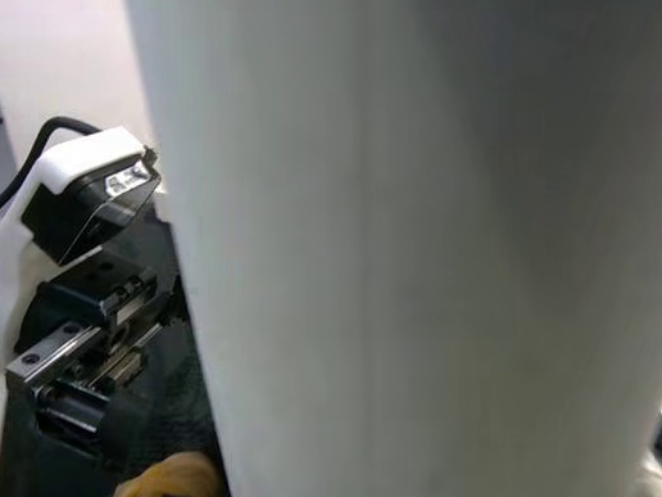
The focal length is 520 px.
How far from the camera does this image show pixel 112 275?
19.4 cm

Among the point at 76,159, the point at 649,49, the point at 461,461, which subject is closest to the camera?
the point at 649,49

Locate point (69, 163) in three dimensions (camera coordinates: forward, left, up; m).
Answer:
(0.161, 0.082, 0.027)

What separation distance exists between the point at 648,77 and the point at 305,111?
0.024m

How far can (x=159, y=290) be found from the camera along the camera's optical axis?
20.9cm

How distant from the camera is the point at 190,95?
4.2 cm

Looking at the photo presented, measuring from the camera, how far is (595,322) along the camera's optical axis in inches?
1.85

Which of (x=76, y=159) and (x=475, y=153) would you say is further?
(x=76, y=159)

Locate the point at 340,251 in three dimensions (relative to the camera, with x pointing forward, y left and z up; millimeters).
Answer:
(43, -1, 0)

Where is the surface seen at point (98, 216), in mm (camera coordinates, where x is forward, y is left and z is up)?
(170, 77, 11)

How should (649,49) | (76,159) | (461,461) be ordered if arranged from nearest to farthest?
(649,49)
(461,461)
(76,159)

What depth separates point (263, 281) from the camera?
48mm

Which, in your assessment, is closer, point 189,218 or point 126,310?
point 189,218

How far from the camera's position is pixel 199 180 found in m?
0.047

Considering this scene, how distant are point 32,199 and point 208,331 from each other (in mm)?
142

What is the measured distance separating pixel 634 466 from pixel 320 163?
54mm

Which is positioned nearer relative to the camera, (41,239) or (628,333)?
(628,333)

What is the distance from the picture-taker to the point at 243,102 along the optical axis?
0.130ft

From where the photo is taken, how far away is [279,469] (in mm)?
60

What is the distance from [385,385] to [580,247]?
0.072 ft

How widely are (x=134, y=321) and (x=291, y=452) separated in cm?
15.7

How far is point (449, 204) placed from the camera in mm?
40

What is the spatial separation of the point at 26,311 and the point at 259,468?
0.176 meters
